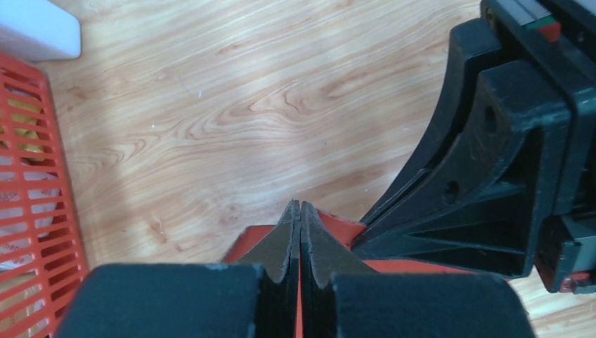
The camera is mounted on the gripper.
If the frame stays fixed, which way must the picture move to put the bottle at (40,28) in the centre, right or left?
right
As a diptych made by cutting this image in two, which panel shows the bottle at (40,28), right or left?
left
